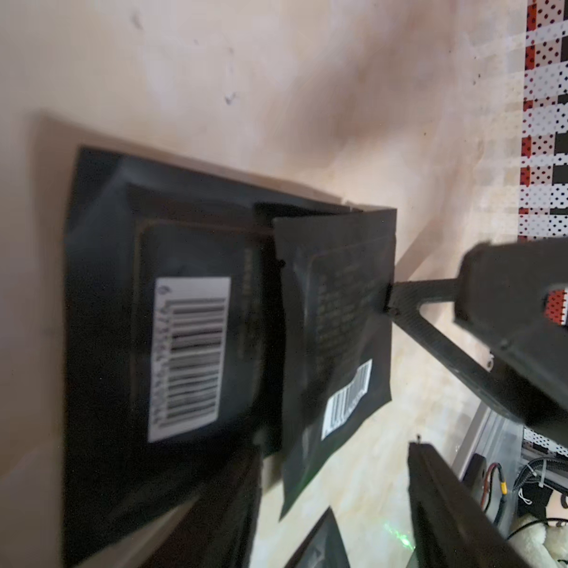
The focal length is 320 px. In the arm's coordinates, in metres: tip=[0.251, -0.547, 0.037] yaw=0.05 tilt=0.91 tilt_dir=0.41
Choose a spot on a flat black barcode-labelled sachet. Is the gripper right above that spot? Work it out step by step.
Flat black barcode-labelled sachet: pixel (336, 314)
Where the gripper would land: (295, 438)
Offset right in the picture ≈ 0.018 m
Offset up in the picture ≈ 0.036 m
Picture right, in the arm's axes = (cos(yaw), sin(yaw)) = (cos(0.05), sin(0.05)) = (0.999, 0.050)
Picture up, in the arm's axes = (-sin(yaw), cos(yaw)) = (-0.050, 0.999)
Move = offset right × picture right + offset up × picture up = 0.018 × (0.999, 0.050) + 0.036 × (-0.050, 0.999) = (0.016, 0.037) m
New position = tip + move = (0.251, -0.547) + (0.016, 0.037) = (0.267, -0.510) m
Distance to move = √(0.016² + 0.037²) = 0.040 m
Lined up (within 0.02 m)? 0.040 ≥ 0.02, so no
